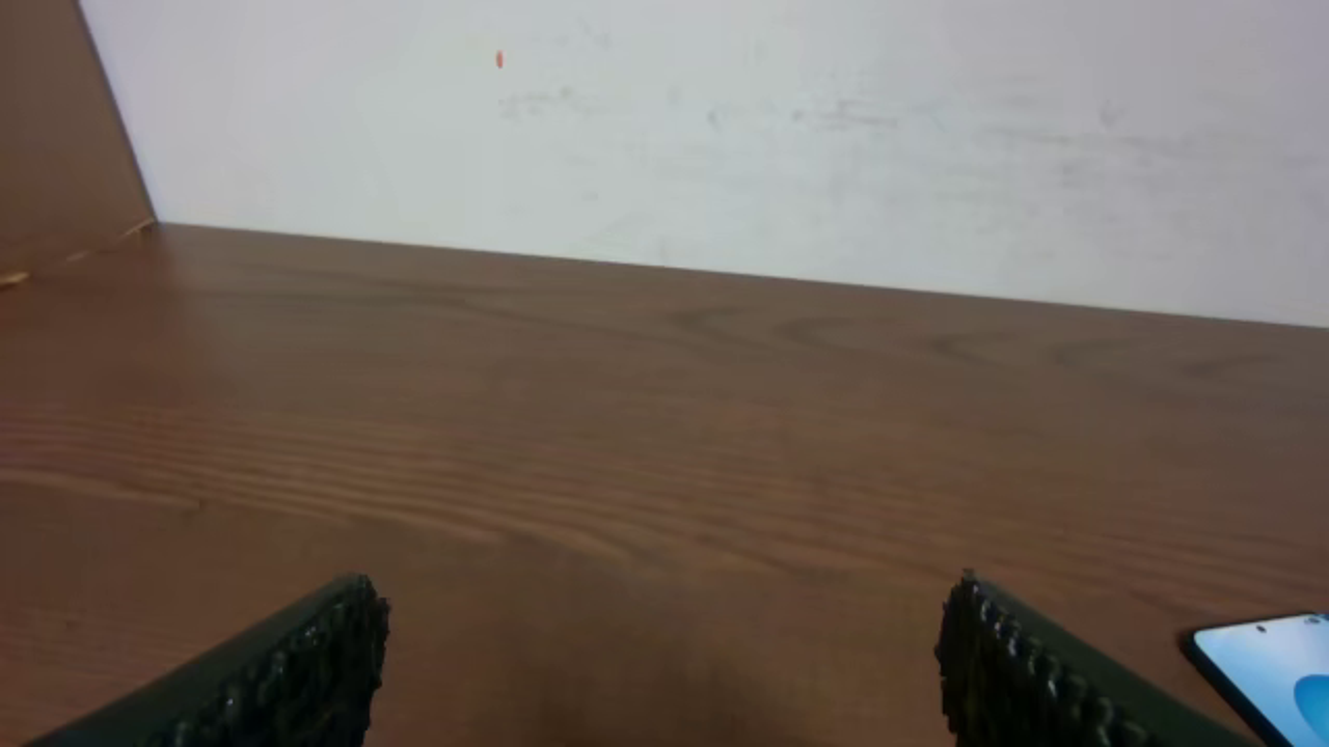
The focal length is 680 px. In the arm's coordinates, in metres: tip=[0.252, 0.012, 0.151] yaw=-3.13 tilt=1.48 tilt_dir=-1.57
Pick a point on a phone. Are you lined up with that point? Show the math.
Phone: pixel (1261, 656)
Spot straight below the gripper: below the picture
Error right in the picture ≈ 0.259 m
Error up in the picture ≈ 0.114 m
Picture right, in the arm's axes = (cos(yaw), sin(yaw)) = (cos(-3.13), sin(-3.13)) = (-1.000, -0.012)
Picture up, in the arm's axes = (-sin(yaw), cos(yaw)) = (0.012, -1.000)
Move = error right × picture right + error up × picture up = 0.259 × (-1.000, -0.012) + 0.114 × (0.012, -1.000) = (-0.258, -0.117) m
Target = tip + move = (0.252, 0.012) + (-0.258, -0.117) = (-0.006, -0.105) m
Distance to move = √((-0.258)² + (-0.117)²) = 0.283 m
Lined up (within 0.02 m)? 0.283 ≥ 0.02, so no
